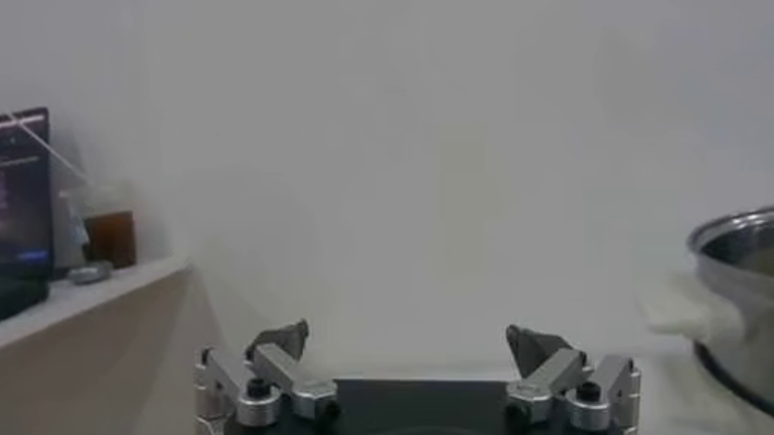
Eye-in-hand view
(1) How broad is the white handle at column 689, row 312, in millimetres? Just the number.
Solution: 57
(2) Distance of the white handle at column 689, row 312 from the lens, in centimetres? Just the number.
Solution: 28.4
